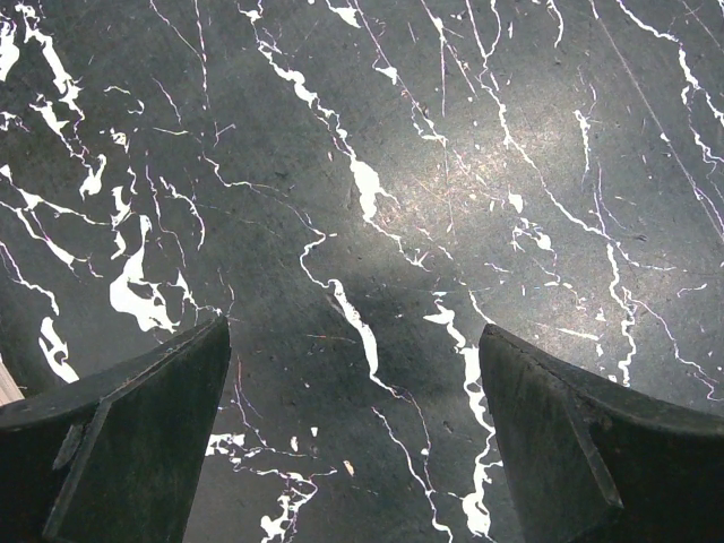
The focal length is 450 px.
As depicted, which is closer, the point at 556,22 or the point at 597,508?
the point at 597,508

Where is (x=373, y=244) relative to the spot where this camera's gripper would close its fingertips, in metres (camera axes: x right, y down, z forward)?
(0.011, -0.033, 0.058)

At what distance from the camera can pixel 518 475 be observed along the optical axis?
0.11m

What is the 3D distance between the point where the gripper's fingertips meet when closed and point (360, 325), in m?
0.06

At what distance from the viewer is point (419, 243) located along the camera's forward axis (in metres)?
0.20

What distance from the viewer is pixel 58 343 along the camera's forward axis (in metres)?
0.22

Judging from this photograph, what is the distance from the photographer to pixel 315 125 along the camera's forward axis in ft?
0.68

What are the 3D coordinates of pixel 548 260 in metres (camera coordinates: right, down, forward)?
(0.088, -0.006, 0.200)

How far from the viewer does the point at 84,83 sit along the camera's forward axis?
21.8 cm

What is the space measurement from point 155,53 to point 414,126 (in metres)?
0.13

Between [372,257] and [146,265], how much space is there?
0.366 feet

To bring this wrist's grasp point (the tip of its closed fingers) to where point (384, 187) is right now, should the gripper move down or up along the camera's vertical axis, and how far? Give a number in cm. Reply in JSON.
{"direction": "up", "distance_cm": 5.9}

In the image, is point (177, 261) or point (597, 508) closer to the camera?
point (597, 508)

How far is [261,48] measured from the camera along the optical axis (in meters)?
0.21

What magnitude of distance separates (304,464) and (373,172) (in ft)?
0.47

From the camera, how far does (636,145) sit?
19.5 cm

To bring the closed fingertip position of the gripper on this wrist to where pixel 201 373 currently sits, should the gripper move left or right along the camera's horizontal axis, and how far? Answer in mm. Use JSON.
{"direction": "left", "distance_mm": 41}

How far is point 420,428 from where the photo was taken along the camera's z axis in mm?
207

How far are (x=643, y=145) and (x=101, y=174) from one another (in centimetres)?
25.5

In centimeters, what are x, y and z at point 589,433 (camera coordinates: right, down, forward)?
(4.1, 2.8, 7.7)

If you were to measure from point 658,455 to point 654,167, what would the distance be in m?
0.18

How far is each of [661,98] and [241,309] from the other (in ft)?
0.70

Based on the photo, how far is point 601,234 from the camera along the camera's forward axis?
197mm

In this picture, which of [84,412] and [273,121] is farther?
[273,121]

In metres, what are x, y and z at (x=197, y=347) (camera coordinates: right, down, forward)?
(-0.043, 0.020, 0.121)
